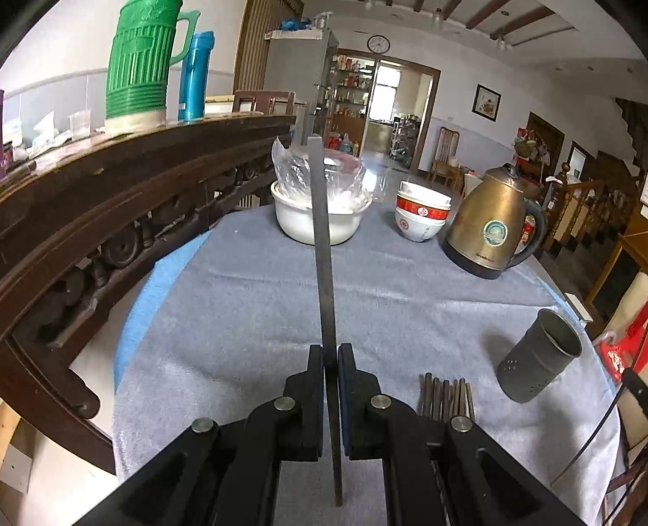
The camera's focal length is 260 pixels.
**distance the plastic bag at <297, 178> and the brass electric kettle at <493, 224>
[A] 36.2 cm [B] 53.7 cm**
A

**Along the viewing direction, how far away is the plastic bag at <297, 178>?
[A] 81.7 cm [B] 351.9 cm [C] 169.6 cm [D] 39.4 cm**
D

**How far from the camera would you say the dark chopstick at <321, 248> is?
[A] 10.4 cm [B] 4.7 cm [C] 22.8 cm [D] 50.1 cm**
A

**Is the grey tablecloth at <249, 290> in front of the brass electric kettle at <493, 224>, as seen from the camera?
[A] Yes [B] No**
A

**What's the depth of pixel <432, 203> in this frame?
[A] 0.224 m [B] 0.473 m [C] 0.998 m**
B

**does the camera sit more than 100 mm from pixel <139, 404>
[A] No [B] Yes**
B

